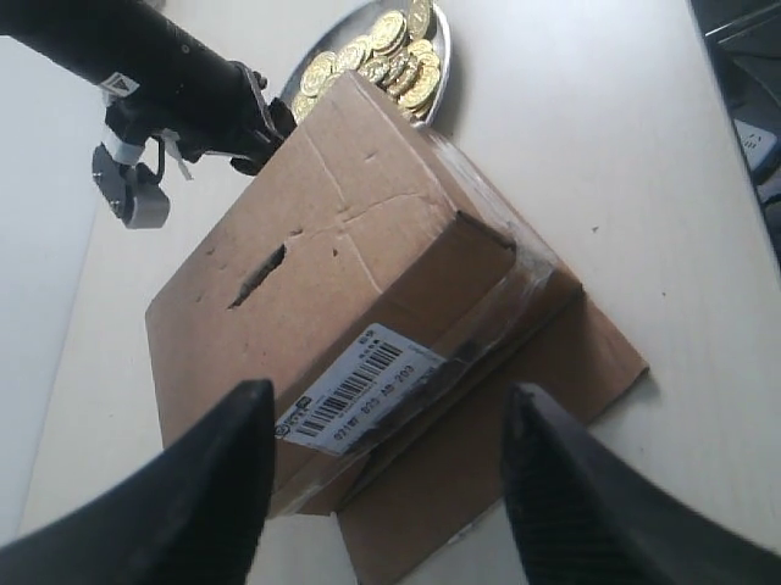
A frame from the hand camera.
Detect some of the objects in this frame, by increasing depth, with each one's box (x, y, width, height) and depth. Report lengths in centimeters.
brown cardboard box: [146, 74, 434, 440], 26.1 cm
brown cardboard box: [338, 300, 308, 285], 31.0 cm
gold coin: [399, 65, 42, 45], 41.5 cm
gold coin: [415, 52, 26, 16], 42.8 cm
gold coin: [387, 55, 33, 44], 43.0 cm
gold coin: [408, 39, 26, 16], 44.4 cm
gold coin: [381, 49, 29, 39], 45.1 cm
gold coin: [358, 56, 31, 28], 47.0 cm
gold coin: [370, 10, 36, 41], 47.5 cm
gold coin: [336, 35, 34, 37], 50.0 cm
silver metal bowl: [281, 0, 171, 126], 51.1 cm
gold coin: [300, 51, 36, 47], 52.5 cm
gold coin: [292, 91, 25, 32], 52.8 cm

